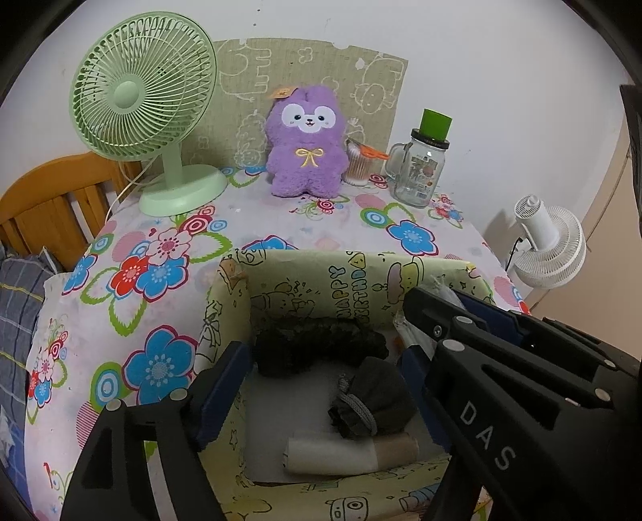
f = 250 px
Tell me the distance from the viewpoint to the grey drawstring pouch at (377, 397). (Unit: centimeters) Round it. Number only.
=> 15
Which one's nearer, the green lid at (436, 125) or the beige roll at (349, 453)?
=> beige roll
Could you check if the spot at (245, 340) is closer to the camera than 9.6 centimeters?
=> No
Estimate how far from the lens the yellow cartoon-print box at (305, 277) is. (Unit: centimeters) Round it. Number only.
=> 17
